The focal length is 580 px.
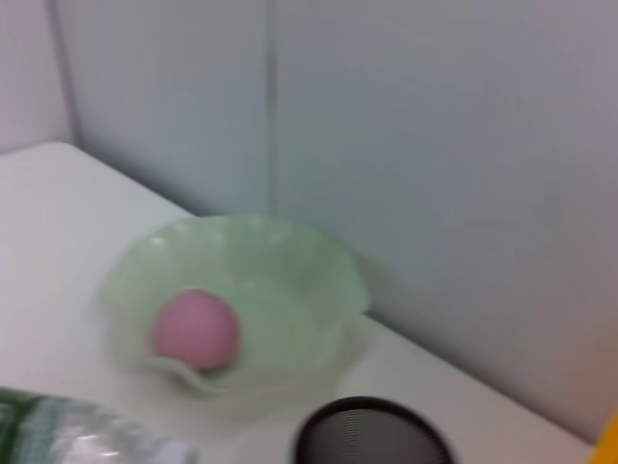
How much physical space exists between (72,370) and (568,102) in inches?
15.82

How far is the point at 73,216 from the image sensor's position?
0.648 metres

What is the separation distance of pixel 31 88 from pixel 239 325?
0.484m

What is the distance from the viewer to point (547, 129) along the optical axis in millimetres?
368

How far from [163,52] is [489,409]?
1.525ft

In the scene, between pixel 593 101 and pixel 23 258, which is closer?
pixel 593 101

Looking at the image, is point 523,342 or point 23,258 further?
point 23,258

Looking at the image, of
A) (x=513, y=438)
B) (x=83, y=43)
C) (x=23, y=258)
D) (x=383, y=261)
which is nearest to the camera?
(x=513, y=438)

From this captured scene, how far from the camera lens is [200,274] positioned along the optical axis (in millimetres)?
539

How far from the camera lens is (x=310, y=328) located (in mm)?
502

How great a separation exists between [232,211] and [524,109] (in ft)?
1.177

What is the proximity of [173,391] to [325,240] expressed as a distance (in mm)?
184

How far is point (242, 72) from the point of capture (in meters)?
0.543

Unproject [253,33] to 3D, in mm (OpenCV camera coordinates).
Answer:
(-54, -174, 512)

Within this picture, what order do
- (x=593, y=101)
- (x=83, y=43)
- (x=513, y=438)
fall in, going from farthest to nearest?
1. (x=83, y=43)
2. (x=513, y=438)
3. (x=593, y=101)

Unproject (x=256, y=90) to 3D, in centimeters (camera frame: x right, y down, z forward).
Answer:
(-5.5, -13.2, 54.0)

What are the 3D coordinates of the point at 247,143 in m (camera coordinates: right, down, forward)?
(-0.068, -0.089, 0.581)

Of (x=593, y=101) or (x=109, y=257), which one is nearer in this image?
(x=593, y=101)

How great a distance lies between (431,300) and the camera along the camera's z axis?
0.494 meters

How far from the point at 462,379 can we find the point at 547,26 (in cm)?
27.4

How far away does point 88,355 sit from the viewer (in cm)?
47.5

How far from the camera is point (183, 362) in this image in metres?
0.424

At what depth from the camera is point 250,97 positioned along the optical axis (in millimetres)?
549
